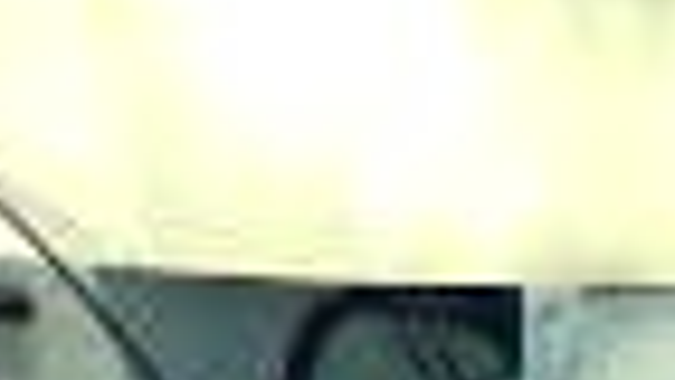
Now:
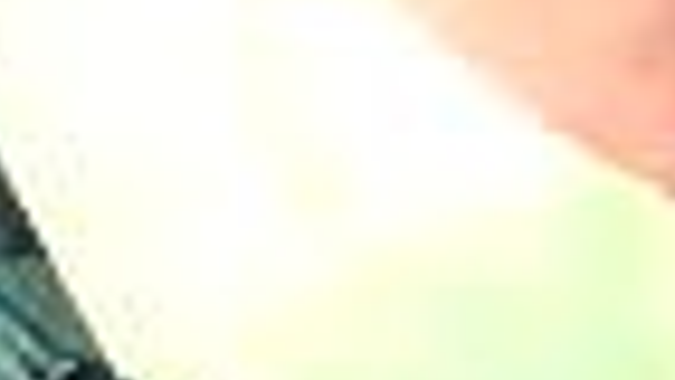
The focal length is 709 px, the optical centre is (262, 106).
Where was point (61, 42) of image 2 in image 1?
out of view
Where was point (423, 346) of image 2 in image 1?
[174, 53]
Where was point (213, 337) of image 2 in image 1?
out of view
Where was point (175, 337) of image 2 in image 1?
out of view
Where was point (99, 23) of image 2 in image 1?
out of view
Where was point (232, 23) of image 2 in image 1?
out of view
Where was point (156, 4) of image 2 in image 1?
out of view
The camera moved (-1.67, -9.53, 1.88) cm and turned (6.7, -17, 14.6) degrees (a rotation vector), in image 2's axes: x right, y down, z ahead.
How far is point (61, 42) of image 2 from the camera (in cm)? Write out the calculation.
Same point in image 1: out of view, so can't triangulate
Depth ≈ 35.7 cm
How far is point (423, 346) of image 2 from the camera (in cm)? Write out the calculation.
Same point in image 1: (174, 53)
Lens distortion: too large to triangulate
Depth ≈ 30.4 cm
